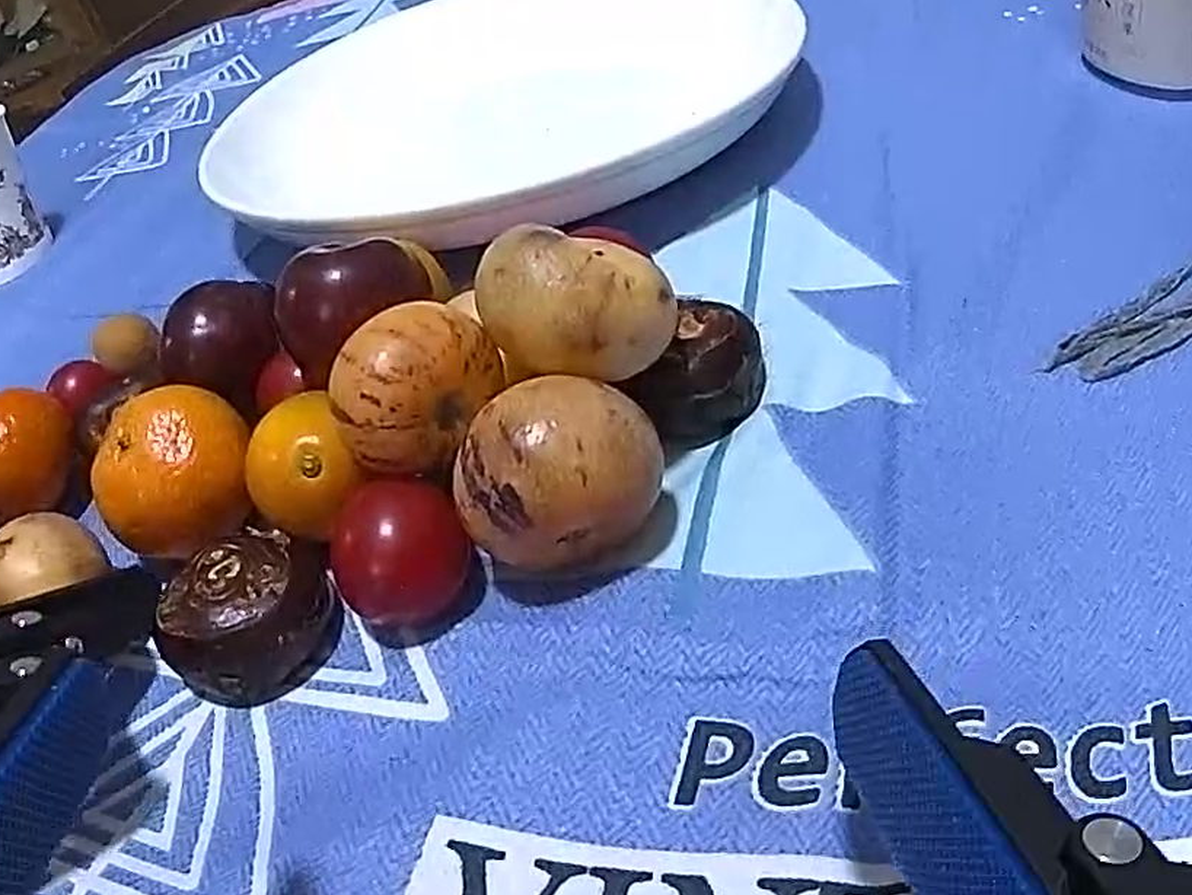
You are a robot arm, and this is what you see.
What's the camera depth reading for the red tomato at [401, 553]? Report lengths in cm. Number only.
18.7
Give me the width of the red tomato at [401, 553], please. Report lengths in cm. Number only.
3.0
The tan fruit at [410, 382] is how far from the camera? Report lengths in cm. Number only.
18.7
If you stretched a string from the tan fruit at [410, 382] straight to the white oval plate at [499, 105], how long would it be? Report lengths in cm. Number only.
24.0
